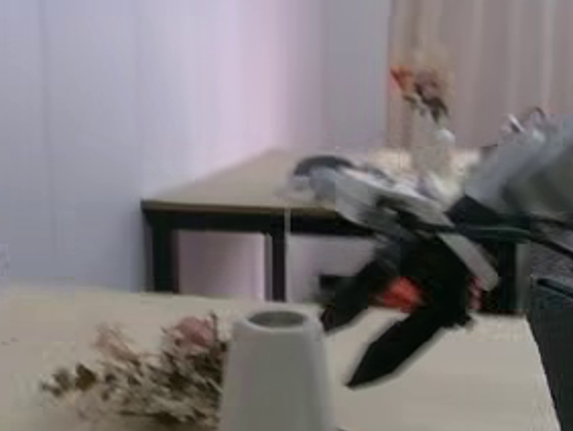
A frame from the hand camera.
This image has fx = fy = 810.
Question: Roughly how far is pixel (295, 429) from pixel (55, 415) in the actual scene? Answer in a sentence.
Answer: The Euclidean distance from pixel (295, 429) to pixel (55, 415) measures 12.1 inches.

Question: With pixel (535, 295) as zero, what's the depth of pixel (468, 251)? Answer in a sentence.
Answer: Pixel (468, 251) sits deeper in the scene than pixel (535, 295), by 14.6 inches.

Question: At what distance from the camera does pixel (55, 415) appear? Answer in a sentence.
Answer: The camera is separated from pixel (55, 415) by 24.0 inches.

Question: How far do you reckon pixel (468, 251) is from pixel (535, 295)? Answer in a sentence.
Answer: The direct distance between pixel (468, 251) and pixel (535, 295) works out to 14.9 inches.

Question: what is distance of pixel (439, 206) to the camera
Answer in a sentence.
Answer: From where the picture was taken, pixel (439, 206) is about 19.2 inches away.

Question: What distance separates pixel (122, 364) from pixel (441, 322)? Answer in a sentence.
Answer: The Euclidean distance from pixel (122, 364) to pixel (441, 322) measures 9.3 inches.

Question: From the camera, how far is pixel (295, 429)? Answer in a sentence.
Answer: Looking through the camera, pixel (295, 429) is about 14.7 inches away.

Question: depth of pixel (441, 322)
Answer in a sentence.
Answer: In this image, the depth of pixel (441, 322) is roughly 19.1 inches.

